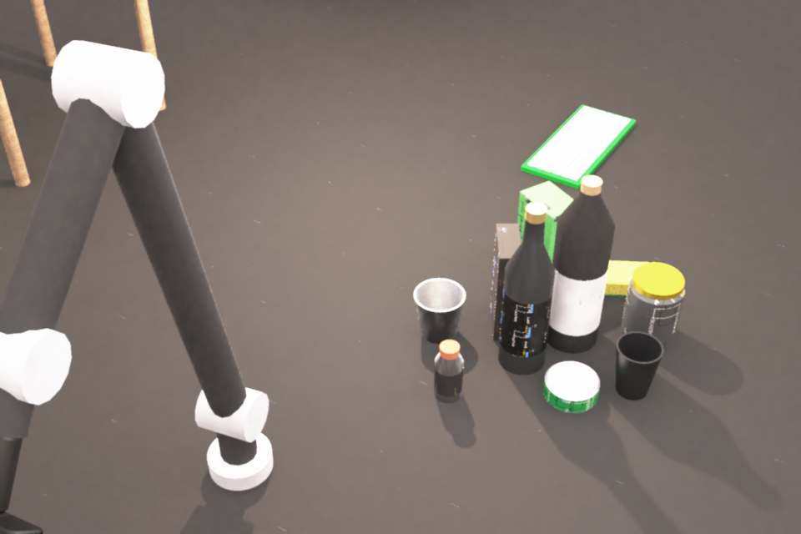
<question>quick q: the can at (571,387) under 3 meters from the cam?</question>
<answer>Yes.</answer>
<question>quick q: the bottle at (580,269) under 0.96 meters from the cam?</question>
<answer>No.</answer>
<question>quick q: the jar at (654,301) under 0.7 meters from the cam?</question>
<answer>No.</answer>
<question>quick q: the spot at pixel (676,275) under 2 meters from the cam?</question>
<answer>Yes.</answer>
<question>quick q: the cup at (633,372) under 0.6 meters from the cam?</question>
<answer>No.</answer>
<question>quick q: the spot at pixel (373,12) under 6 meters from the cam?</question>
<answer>Yes.</answer>
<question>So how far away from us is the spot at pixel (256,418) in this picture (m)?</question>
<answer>1.34 meters.</answer>
